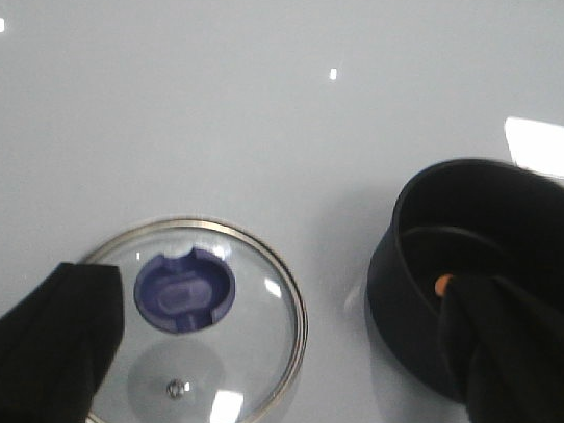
From where this photo was taken, how far away is the spot at (101, 303) in cm? Leave out the unit. 9.5
What's the extra depth of the spot at (67, 99) beyond the spot at (524, 321) in cm? Leave out the unit. 38.1
does the camera sit more than 52 centimetres from the spot at (315, 371) no
Pick the farther one: the spot at (490, 416) or the spot at (445, 410). spot at (445, 410)
I'm wondering how far the spot at (490, 416) is from the spot at (445, 410). [cm] Leave out the unit. 30.2
I'd like the distance from the camera to the spot at (122, 386). [cm] Leave out the unit. 33.4
How far would I have to move to get from the spot at (122, 386) to the spot at (524, 321) in a straight line in cm? Leave out the unit. 29.8
What's the as-the-crow-flies distance from the spot at (101, 303) to the spot at (67, 99) in cm? Leave out the unit. 42.8
